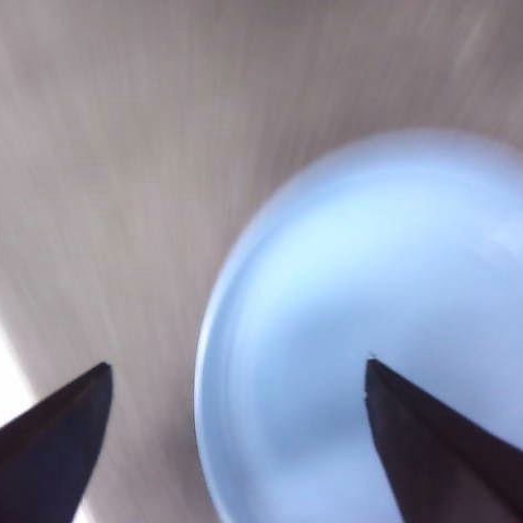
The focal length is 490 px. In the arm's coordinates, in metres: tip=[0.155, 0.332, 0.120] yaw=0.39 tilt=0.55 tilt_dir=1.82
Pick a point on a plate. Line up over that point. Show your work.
Plate: pixel (393, 327)
Going straight down, the gripper lands at: (222, 365)
Offset right in the image ≈ 0.076 m
Offset up in the image ≈ 0.017 m
Image right, in the arm's axes = (cos(yaw), sin(yaw)) = (cos(0.39), sin(0.39)) = (0.925, 0.380)
Image up, in the arm's axes = (-sin(yaw), cos(yaw)) = (-0.380, 0.925)
Move = offset right × image right + offset up × image up = 0.076 × (0.925, 0.380) + 0.017 × (-0.380, 0.925) = (0.064, 0.045) m
New position = tip + move = (0.155, 0.332) + (0.064, 0.045) = (0.219, 0.377) m
Length of the move = √(0.064² + 0.045²) = 0.078 m
Already lined up (within 0.02 m)? 0.078 ≥ 0.02, so no
